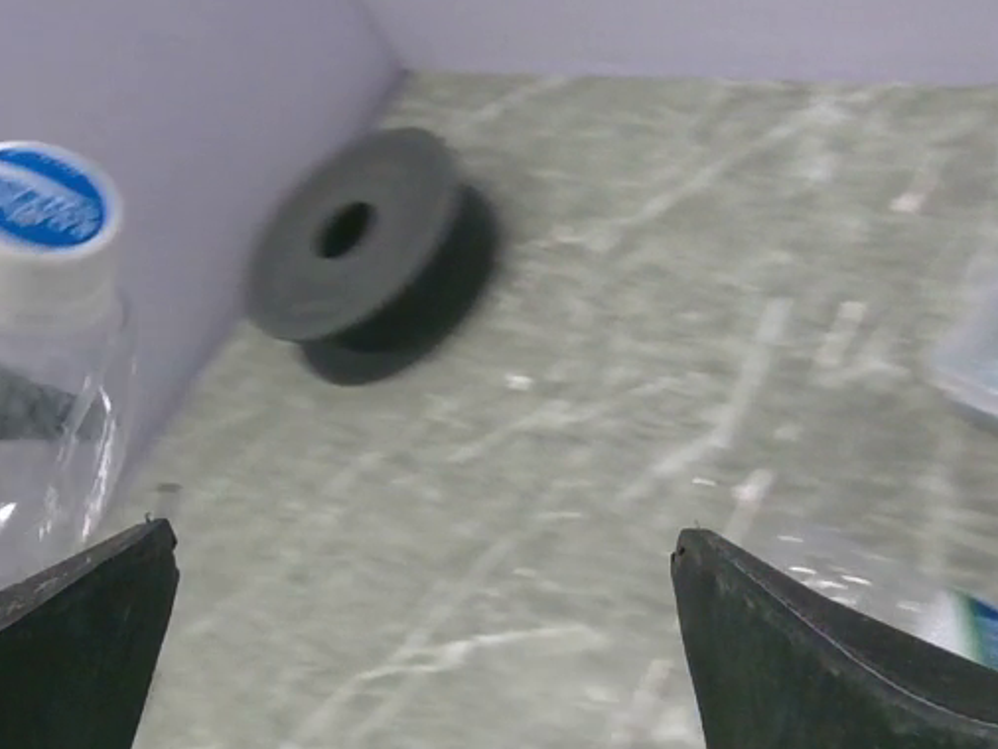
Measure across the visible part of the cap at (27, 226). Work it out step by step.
Actual size: about 3.4 cm
Opposite edges: (20, 324), (34, 143)
Size in the image = sqrt((34 - 20)^2 + (324 - 143)^2) = 182 px
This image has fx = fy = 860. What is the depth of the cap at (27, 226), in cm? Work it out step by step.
Depth = focal length * actual size / size in the image = 860 * 3.4 / 182 = 16.1 cm
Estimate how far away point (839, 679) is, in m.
0.08
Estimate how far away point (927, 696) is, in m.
0.07
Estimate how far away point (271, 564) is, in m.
0.61
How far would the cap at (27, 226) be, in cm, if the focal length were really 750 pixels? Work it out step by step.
Depth = focal length * actual size / size in the image = 750 * 3.4 / 182 = 14.0 cm
